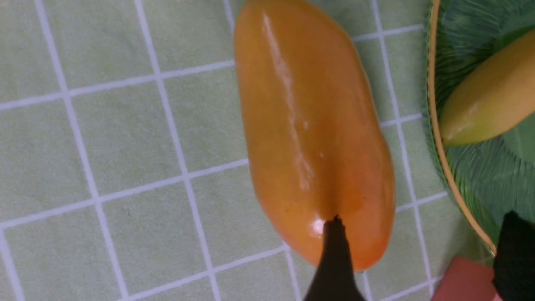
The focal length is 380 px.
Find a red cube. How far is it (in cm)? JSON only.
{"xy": [460, 280], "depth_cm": 21.2}
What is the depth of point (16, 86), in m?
0.16
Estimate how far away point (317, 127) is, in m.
0.14
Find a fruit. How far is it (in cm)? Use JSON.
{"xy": [313, 138], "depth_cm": 13.7}
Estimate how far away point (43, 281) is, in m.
0.16
